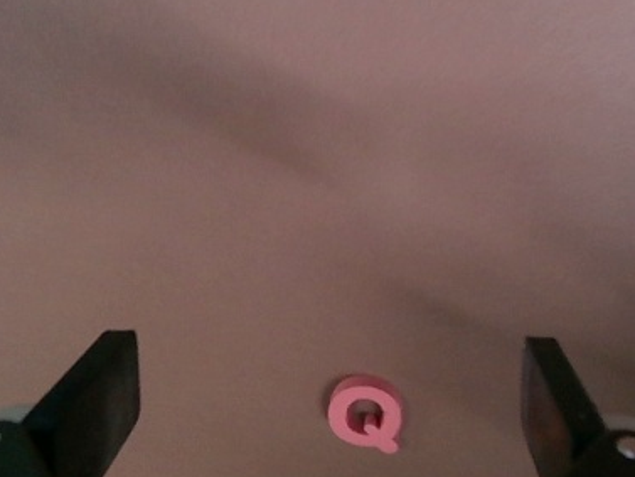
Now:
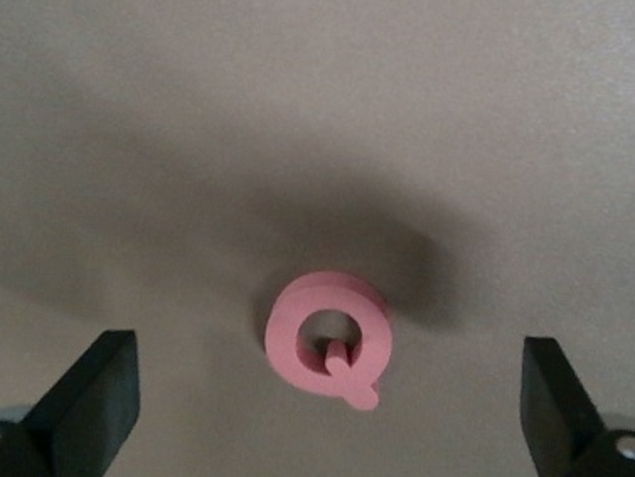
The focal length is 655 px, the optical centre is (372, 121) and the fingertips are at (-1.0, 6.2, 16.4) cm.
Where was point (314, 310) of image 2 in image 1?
[353, 400]
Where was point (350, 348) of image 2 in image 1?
[378, 418]
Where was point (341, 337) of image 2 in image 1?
[373, 412]
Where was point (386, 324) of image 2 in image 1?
[397, 405]
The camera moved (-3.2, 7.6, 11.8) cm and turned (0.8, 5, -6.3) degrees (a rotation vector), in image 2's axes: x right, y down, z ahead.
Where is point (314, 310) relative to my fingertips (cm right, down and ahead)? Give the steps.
Match in image 1: (353, 400)
Lens distortion: small
Without the rotation = (353, 400) rotated by (-0.8, -5, 6.3) degrees = (264, 406)
Disparity in y = 406 - 310 = 96 px
Pixels from centre = 406 - 121 = 285 px
Depth = (focal length * move down - pixels from centre * move ahead) / disparity = (655 * 7.6 - 285 * 11.8) / 96 = (4978 - 3363) / 96 = 1615 / 96 = 16.8 cm
Right of the camera = (x - centre x) * depth / focal length = (314 - 372) * 16.8 / 655 = -1.5 cm
Down from the camera = (y - centre y) * depth / focal length = (310 - 121) * 16.8 / 655 = 4.8 cm
From the fingertips = (right, down, depth) - fingertips = (-1.5, 4.8, 16.8) - (-1.0, 6.2, 16.4) = (-0.5, -1.4, 0.4) cm
Between the fingers? maybe
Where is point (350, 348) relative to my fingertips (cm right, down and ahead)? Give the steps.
Match in image 1: (378, 418)
Lens distortion: small
Without the rotation = (378, 418) rotated by (-0.8, -5, 6.3) degrees = (287, 426)
Disparity in y = 426 - 348 = 78 px
Pixels from centre = 426 - 121 = 305 px
Depth = (focal length * move down - pixels from centre * move ahead) / disparity = (655 * 7.6 - 305 * 11.8) / 78 = (4978 - 3599) / 78 = 1379 / 78 = 17.7 cm
Right of the camera = (x - centre x) * depth / focal length = (350 - 372) * 17.7 / 655 = -0.6 cm
Down from the camera = (y - centre y) * depth / focal length = (348 - 121) * 17.7 / 655 = 6.1 cm
From the fingertips = (right, down, depth) - fingertips = (-0.6, 6.1, 17.7) - (-1.0, 6.2, 16.4) = (0.4, -0.1, 1.3) cm
Between the fingers? maybe
